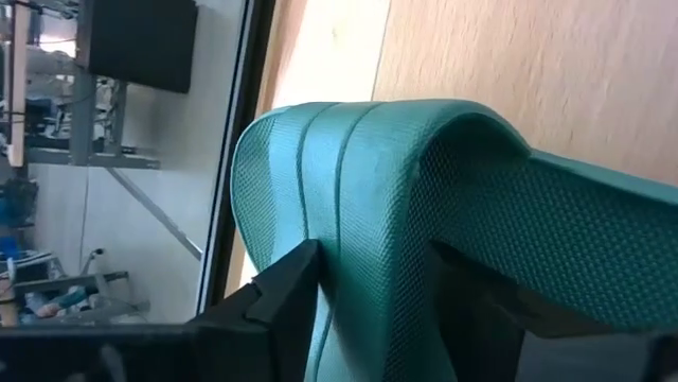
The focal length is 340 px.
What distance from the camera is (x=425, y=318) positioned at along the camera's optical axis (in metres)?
0.100

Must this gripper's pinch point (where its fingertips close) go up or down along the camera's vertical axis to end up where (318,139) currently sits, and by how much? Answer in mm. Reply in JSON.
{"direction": "up", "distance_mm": 36}

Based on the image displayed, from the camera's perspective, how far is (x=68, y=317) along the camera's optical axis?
8.456ft

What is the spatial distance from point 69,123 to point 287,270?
300.6cm

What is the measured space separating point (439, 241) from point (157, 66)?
8.353ft

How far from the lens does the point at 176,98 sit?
2.507 m

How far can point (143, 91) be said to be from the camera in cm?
290.3

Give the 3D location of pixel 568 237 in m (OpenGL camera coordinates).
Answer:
(0.060, -0.011, -0.090)

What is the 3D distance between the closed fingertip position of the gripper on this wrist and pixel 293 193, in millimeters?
35

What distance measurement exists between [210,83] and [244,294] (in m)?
2.372

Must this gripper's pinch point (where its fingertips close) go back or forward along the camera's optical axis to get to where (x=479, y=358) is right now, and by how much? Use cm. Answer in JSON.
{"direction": "back", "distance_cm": 3.6}

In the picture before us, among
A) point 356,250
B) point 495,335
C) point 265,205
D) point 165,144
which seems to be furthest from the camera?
point 165,144

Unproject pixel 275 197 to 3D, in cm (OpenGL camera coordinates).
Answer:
(-2.6, -0.1, -13.4)

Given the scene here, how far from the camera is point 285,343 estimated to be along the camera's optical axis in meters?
0.068

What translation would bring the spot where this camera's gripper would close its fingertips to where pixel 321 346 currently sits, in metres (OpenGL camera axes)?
(-0.017, -0.033, -0.007)

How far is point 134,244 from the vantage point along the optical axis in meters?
3.078

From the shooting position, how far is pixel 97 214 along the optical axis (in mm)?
3883

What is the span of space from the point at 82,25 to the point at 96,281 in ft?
7.272

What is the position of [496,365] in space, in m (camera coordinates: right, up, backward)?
(0.031, -0.034, -0.068)

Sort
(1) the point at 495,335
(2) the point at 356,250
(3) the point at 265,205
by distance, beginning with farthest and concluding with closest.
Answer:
(3) the point at 265,205 > (2) the point at 356,250 > (1) the point at 495,335

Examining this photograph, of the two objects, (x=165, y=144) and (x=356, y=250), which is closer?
(x=356, y=250)

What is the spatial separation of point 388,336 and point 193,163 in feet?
8.035

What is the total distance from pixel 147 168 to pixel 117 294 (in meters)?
1.393

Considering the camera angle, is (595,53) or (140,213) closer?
(595,53)

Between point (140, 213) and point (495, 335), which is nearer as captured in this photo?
point (495, 335)

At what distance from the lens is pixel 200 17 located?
7.455 feet

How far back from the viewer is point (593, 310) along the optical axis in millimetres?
88
